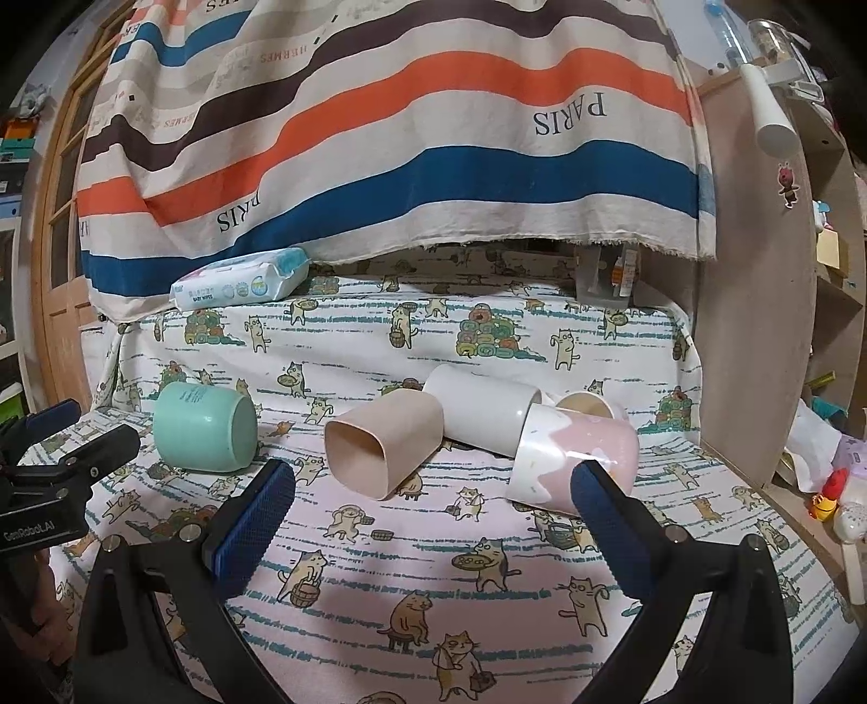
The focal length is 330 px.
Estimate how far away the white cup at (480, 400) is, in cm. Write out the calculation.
True span ≈ 7.4 cm
Opposite edges: (467, 444), (488, 376)
Span in the image = √((488 - 467)² + (444 - 376)²) = 71 px
Depth = focal length × true span / span in the image = 330 × 7.4 / 71 = 34.4 cm
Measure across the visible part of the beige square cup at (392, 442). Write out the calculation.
True span ≈ 12.3 cm
Opposite edges: (331, 473), (443, 417)
Span in the image = √((443 - 331)² + (473 - 417)²) = 125 px
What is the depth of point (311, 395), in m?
0.425
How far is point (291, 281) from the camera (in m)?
0.417
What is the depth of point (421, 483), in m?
0.295
